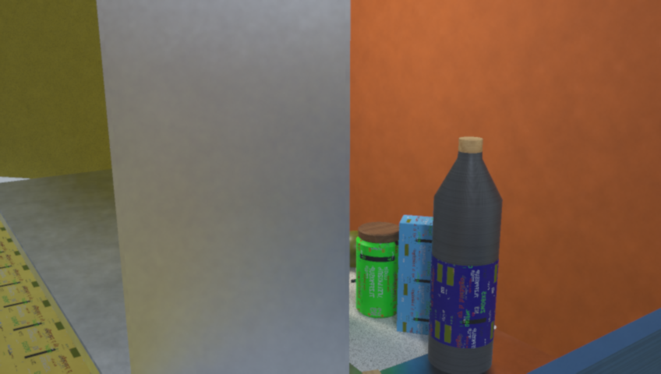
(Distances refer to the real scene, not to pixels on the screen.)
What's the as-the-crow-flies distance from the spot at pixel (503, 319) to the spot at pixel (219, 210)? 91.2 centimeters
Let me know the depth of the bottle near (464, 265). 77.0 centimeters
How far away from the viewer does the jar near (377, 269) sit? 94.5 centimeters
I need to know which is nearer the camera, the spot at pixel (219, 210) or the spot at pixel (479, 131). the spot at pixel (219, 210)
